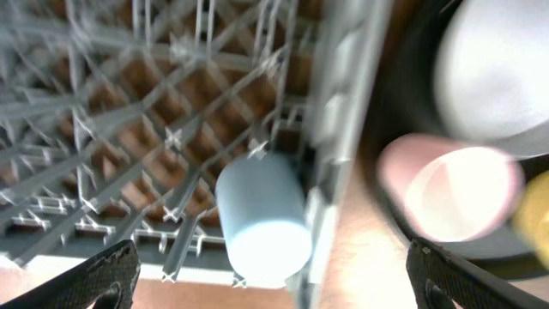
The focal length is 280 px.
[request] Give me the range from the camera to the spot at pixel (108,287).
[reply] Roughly 7.9 centimeters
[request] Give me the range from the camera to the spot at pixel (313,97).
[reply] Roughly 23.7 centimeters
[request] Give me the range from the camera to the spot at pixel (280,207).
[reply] Roughly 18.7 centimeters
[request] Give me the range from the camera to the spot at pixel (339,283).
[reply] Roughly 33.3 centimeters
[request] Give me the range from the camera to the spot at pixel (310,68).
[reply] Roughly 24.2 centimeters
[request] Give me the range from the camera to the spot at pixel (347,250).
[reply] Roughly 31.9 centimeters
